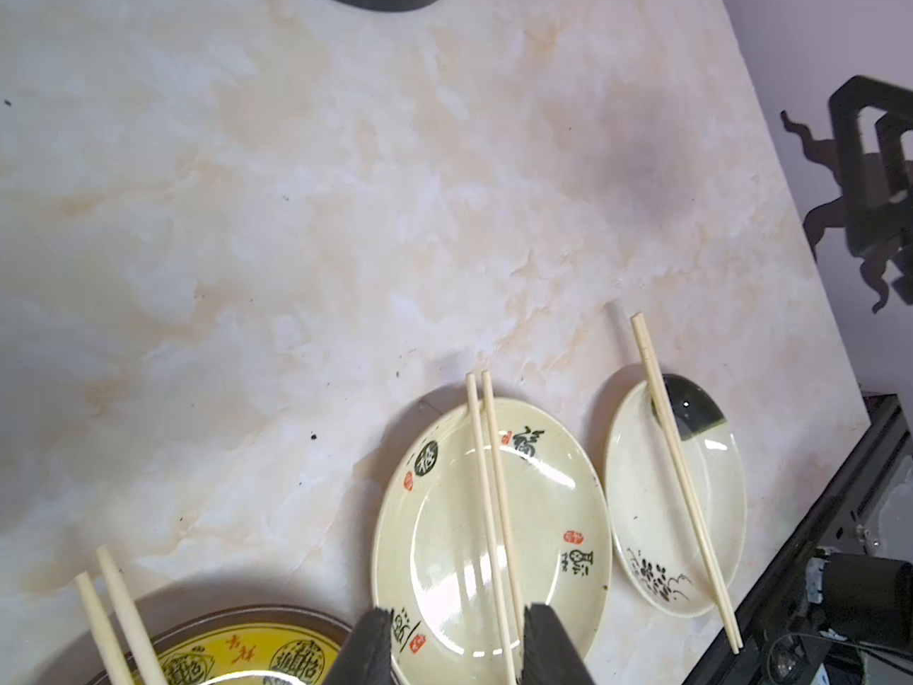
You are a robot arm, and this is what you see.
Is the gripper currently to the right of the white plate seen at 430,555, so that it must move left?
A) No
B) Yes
B)
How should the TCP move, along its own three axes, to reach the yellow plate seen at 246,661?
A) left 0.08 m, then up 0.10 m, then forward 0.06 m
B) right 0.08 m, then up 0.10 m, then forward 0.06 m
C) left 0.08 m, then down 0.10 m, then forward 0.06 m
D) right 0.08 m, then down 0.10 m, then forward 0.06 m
C)
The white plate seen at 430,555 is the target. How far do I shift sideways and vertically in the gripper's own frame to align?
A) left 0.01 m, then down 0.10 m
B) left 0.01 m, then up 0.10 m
A)
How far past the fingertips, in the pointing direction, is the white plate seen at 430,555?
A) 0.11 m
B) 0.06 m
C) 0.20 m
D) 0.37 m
A)
